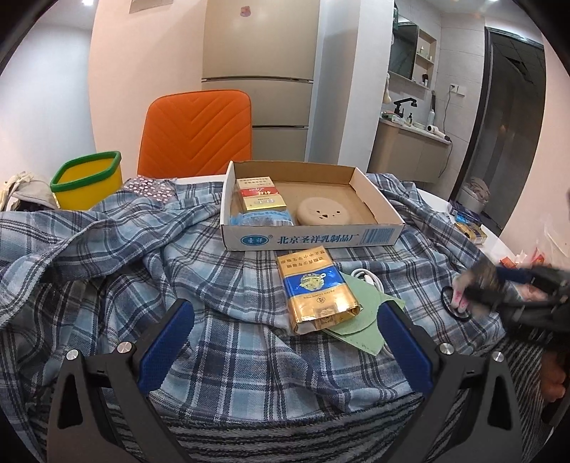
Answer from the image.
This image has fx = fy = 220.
1. Sorting the round beige disc and the gold-and-blue pack by pixel row counted from the top, largest first, which ends up first in the list: the gold-and-blue pack or the round beige disc? Answer in JSON.
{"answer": "the gold-and-blue pack"}
2. If you convert top-origin pixel y to y-up coordinates using y' = height - y, which has the smaller y', the gold-and-blue pack or the round beige disc? Answer in JSON.
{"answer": "the gold-and-blue pack"}
3. Were the two exactly the same model, which would appear tinier in this gripper's view, the round beige disc or the gold-and-blue pack? Answer in JSON.
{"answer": "the round beige disc"}
